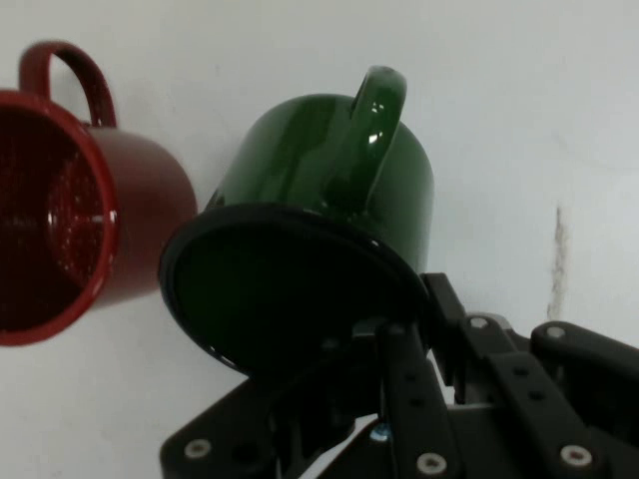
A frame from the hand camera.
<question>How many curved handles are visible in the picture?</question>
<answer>Two curved handles are visible.</answer>
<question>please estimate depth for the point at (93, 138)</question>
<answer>218 mm.</answer>
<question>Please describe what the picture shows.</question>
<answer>A black robotic gripper is positioned at a green mug with a dark rim, which lies on a white surface beside a red mug.</answer>
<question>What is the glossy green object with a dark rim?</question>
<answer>It is a mug.</answer>
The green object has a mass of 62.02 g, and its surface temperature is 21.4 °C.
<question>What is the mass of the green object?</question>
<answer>62.02 g</answer>
